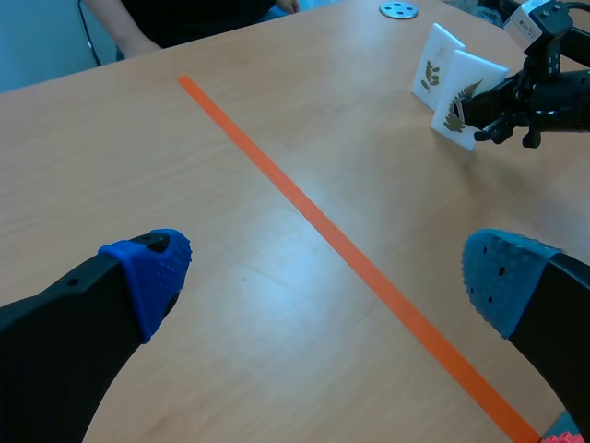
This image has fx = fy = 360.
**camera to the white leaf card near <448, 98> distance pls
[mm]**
About 453 mm

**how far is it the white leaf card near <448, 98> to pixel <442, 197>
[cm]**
About 13.8 cm

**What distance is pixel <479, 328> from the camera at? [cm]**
About 31.5 cm

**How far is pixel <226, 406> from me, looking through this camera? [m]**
About 0.271 m

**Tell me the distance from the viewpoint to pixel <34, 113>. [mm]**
About 472 mm

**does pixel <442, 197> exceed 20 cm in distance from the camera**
Yes

